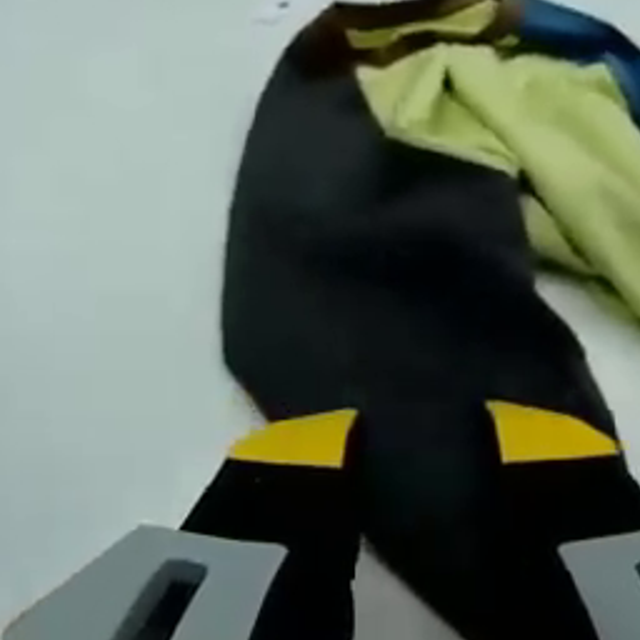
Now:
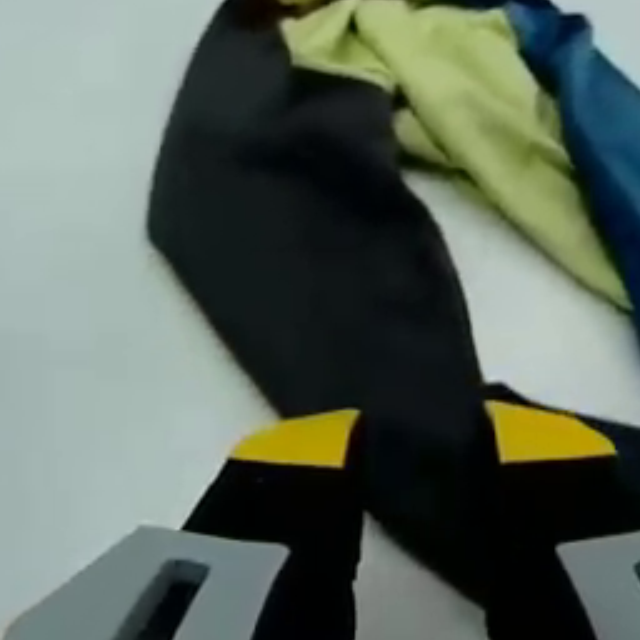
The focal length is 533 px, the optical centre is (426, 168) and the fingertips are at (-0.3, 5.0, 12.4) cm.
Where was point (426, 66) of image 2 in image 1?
[540, 139]
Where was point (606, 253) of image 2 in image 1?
out of view
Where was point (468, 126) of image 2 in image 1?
[604, 222]
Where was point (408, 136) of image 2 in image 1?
[541, 235]
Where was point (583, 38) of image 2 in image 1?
out of view
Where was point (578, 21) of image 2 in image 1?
out of view
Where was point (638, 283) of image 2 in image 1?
out of view
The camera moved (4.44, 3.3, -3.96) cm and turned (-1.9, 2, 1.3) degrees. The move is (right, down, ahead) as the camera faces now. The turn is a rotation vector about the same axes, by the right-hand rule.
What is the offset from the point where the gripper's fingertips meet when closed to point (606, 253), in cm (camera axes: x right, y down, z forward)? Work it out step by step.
Same point in image 1: out of view, so can't triangulate
Depth ≈ 21.0 cm
Right of the camera ≈ 7.4 cm
Down from the camera ≈ 3.5 cm
From the fingertips = (right, down, depth) - fingertips = (7.4, 3.5, 21.0) - (-0.3, 5.0, 12.4) = (7.7, -1.5, 8.6) cm
If I closed now, would that point be between the fingertips? no
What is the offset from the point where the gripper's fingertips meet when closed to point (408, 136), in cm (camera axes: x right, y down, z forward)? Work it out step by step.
Same point in image 1: (541, 235)
Lens distortion: small
Without the rotation = (541, 235) rotated by (1.9, -2, -1.3) degrees = (523, 214)
Disparity in x = 523 - 408 = 115 px
Pixels from centre = 523 - 426 = 97 px
Depth = (focal length · move right - pixels from centre · move ahead) / disparity = (533 · 4.44 - 97 · (-3.96)) / 115 = (2366.52 - (-384.12)) / 115 = 2750.64 / 115 = 23.9 cm
Right of the camera = (x - centre x) · depth / focal length = (408 - 426) · 23.9 / 533 = -0.8 cm
Down from the camera = (y - centre y) · depth / focal length = (136 - 168) · 23.9 / 533 = -1.4 cm
From the fingertips = (right, down, depth) - fingertips = (-0.8, -1.4, 23.9) - (-0.3, 5.0, 12.4) = (-0.5, -6.4, 11.5) cm
If I closed now, would that point be between the fingertips? no
